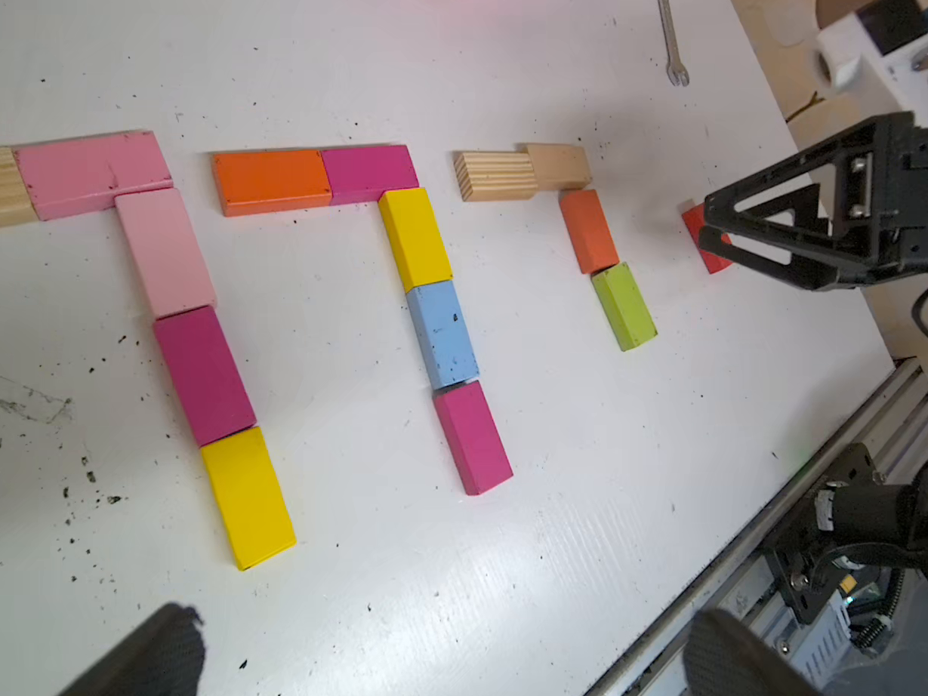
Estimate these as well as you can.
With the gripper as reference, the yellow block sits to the left.
